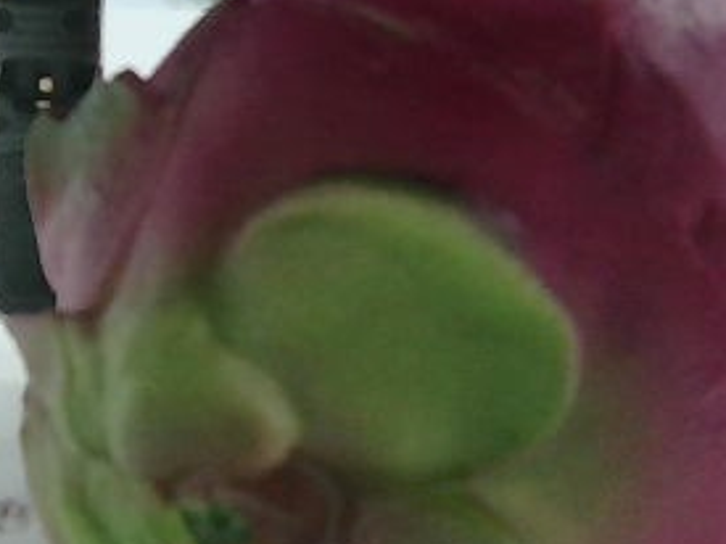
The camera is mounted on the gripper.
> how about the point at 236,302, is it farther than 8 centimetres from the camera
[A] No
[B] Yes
[B]
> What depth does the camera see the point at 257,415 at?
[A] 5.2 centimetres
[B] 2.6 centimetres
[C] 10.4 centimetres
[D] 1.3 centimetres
[C]
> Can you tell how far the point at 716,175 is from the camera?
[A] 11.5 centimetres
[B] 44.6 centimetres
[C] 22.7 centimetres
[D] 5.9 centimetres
[A]
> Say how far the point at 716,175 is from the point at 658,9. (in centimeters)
1.6 centimetres.
